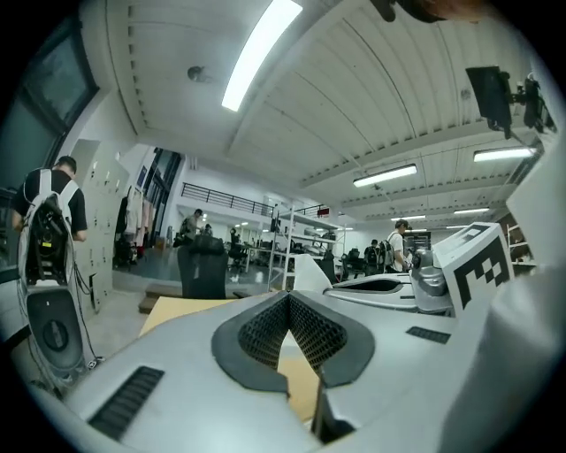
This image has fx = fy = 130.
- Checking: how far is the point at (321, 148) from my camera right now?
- 80.9 in
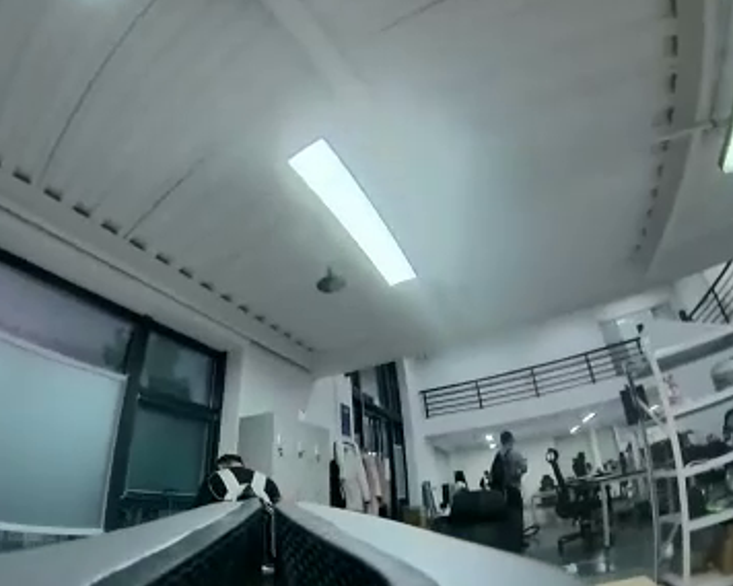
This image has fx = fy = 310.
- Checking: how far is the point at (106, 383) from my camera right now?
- 66.0 in
